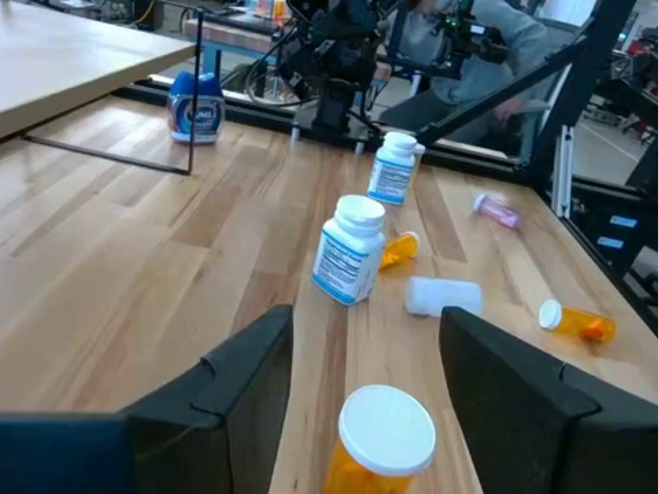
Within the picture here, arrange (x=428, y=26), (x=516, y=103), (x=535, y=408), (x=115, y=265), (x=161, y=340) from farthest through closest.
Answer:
(x=516, y=103) → (x=428, y=26) → (x=115, y=265) → (x=161, y=340) → (x=535, y=408)

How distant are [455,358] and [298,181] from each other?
507 millimetres

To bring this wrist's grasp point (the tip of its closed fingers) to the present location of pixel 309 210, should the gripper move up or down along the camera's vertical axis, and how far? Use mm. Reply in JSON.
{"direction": "up", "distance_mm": 62}

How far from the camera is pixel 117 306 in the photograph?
32.5cm

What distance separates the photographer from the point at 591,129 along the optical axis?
12.973ft

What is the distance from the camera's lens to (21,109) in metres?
0.227

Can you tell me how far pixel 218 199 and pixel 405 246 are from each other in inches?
8.38

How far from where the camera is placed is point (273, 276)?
1.294ft

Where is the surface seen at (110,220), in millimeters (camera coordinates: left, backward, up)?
(207, -421, 25)

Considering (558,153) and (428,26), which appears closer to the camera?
(428,26)

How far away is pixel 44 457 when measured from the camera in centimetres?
3.5

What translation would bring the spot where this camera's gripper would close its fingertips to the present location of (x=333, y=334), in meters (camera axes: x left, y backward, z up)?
(0.008, -0.237, -0.048)

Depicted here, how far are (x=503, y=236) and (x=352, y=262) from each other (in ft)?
0.957

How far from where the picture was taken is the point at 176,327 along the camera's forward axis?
1.047ft

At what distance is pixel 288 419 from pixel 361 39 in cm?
56.2

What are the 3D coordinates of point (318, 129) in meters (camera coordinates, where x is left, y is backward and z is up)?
(0.017, -0.727, 0.191)

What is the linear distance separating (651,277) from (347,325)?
2.808m

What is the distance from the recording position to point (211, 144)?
2.076ft

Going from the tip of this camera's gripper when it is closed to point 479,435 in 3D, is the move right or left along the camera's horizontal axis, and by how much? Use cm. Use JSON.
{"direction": "right", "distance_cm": 1.7}

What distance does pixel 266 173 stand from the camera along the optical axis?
1.924ft

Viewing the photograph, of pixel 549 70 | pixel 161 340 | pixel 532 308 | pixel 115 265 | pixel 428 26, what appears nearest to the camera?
pixel 161 340

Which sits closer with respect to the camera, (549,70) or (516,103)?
(549,70)

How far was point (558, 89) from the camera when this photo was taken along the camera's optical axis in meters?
0.692

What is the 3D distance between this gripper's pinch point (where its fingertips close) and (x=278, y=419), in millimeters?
33

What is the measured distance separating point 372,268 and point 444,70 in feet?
1.197

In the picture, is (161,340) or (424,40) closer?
(161,340)

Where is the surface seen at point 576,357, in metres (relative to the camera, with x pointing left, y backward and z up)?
(-0.216, -0.382, -0.096)
